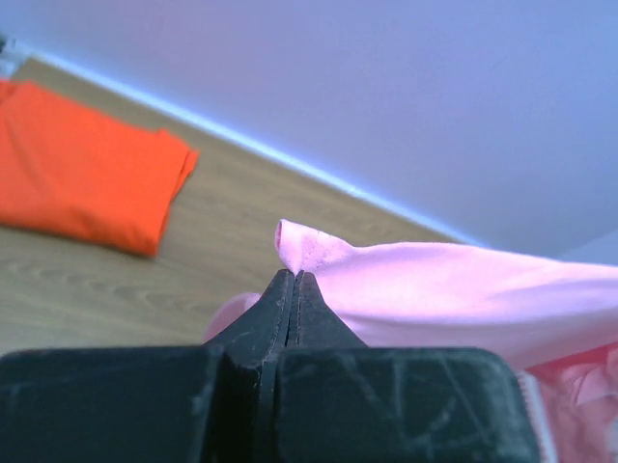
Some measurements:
What depth does the camera see the surface at (155, 275) at? No need to be exact. Say it as you would aloud.

four hundred eighty-three millimetres

How do the surface at (532, 98) and the surface at (365, 183) compare, which is closer to the camera?

the surface at (532, 98)

Depth to the surface at (154, 358), please. No need to be exact. Say it as you would aloud.

thirty-four millimetres

distance from camera to the surface at (404, 138)? No need to be exact. Say it as you would aloud.

six hundred fifty-four millimetres

Calculate the distance from the surface at (154, 358) to the surface at (294, 122). No need to be exact. Say it as you would aloud.

six hundred forty-one millimetres

2000 millimetres — is the surface at (294, 122) closer than that to the camera? Write 1 for yes and 0 for no.

1

